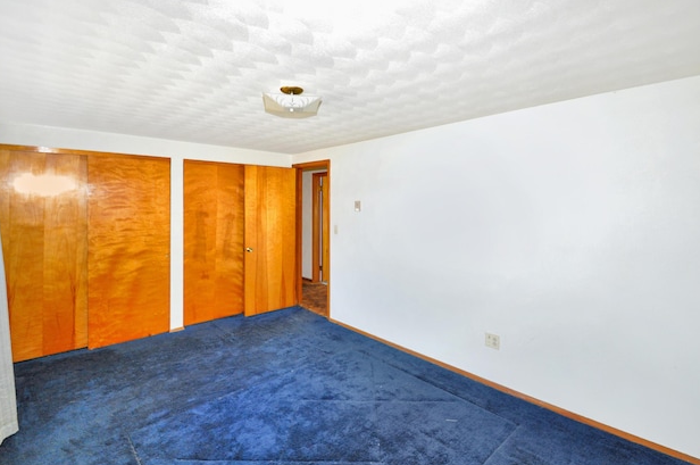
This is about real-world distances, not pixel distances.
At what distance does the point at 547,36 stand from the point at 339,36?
3.11 ft

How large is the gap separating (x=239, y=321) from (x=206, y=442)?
92.6 inches

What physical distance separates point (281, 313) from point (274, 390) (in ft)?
6.76

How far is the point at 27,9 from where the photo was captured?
1.31m

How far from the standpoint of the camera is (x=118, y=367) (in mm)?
3156

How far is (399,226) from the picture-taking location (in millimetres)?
3574

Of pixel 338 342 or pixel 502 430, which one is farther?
pixel 338 342

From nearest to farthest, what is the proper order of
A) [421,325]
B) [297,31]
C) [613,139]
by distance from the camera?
[297,31] → [613,139] → [421,325]

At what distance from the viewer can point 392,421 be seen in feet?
7.82

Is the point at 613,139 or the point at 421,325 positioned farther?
the point at 421,325

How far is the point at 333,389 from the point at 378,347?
3.29 feet

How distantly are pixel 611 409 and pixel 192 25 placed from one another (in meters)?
3.33

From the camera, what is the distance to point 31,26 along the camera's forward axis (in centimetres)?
144

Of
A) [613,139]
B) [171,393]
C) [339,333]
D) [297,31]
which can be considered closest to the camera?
[297,31]

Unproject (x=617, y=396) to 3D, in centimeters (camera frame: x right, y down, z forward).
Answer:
(180, 110, 223)

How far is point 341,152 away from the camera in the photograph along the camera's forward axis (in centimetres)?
423

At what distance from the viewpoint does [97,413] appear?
2.47 m

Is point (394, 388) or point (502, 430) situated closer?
point (502, 430)

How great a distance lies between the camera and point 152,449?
2099 mm

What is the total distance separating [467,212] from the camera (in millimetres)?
2977

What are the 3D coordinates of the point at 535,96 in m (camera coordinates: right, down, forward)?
(1.29, -0.95, 2.30)

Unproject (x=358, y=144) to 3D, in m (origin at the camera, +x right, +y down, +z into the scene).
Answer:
(0.10, -1.05, 3.99)

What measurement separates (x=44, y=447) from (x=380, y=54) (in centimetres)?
309
